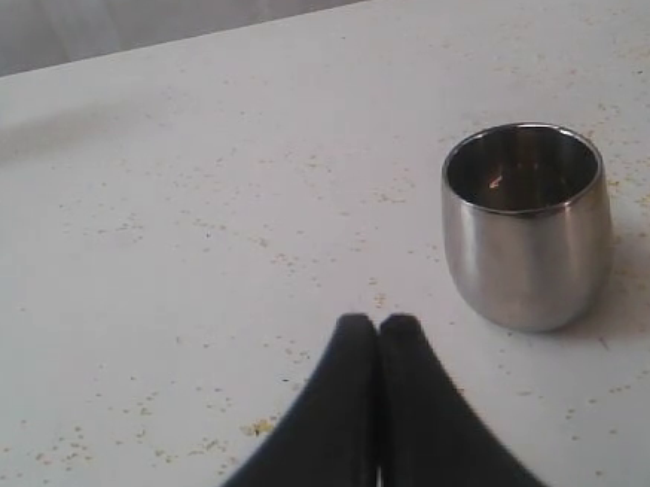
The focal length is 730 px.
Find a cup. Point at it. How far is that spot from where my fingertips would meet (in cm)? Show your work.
Where the fingertips would meet: pixel (377, 368), depth ≈ 12.0 cm
Cup: pixel (527, 221), depth ≈ 28.1 cm
Ahead = object depth - fingertip depth = 28.1 - 12.0 = 16.1 cm
Right of the fingertips ≈ 6.0 cm
Down from the fingertips ≈ -1.3 cm
Straight-line distance = √(ahead² + right² + down²) = √(16.1² + 6.0² + (-1.3)²) = 17.2 cm
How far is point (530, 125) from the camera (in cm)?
32.7
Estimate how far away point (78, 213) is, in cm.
47.7
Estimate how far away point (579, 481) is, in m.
0.260
